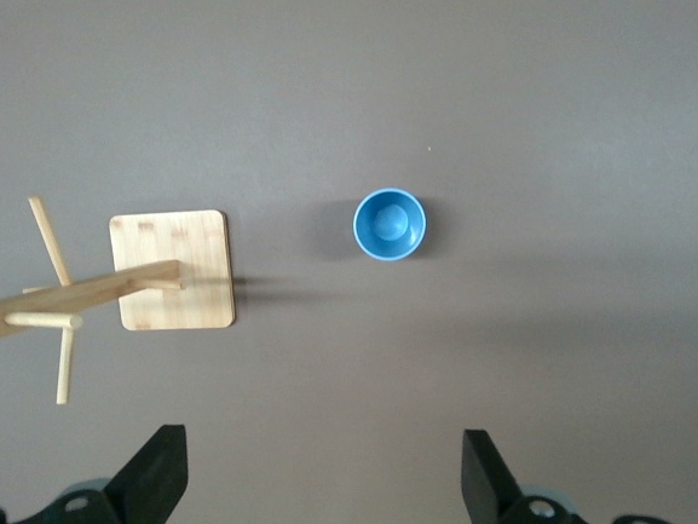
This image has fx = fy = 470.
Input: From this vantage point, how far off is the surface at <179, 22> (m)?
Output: 0.615 meters
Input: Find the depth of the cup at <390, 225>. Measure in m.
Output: 0.610 meters
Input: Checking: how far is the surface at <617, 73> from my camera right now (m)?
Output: 0.579 meters
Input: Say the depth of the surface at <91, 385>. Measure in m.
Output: 0.680 meters
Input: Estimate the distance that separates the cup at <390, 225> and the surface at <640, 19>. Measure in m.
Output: 0.391 meters
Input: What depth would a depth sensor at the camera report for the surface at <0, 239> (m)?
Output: 0.667 meters
